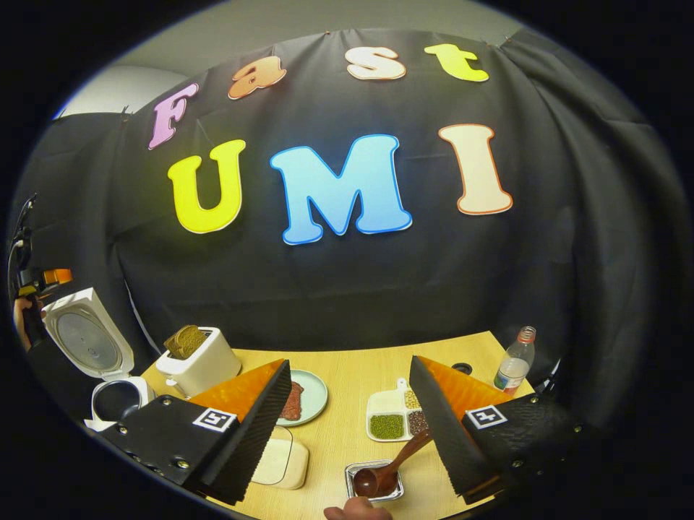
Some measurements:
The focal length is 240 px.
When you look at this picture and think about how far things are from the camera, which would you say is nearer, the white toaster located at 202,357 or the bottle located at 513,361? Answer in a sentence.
I'd say the bottle.
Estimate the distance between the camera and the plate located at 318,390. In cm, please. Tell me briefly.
Approximately 44.7 centimetres.
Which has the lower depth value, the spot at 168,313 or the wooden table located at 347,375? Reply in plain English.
The wooden table located at 347,375, by the look of it.
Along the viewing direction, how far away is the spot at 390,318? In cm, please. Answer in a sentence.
It's 61.7 centimetres away.
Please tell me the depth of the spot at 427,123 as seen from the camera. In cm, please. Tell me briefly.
Roughly 49.6 centimetres.
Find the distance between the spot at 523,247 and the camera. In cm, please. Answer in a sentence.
The depth is 52.0 centimetres.
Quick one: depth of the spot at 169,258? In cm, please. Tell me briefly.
64.9 centimetres.
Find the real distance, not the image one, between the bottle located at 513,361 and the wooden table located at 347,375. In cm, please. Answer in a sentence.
They're about 38.2 centimetres apart.
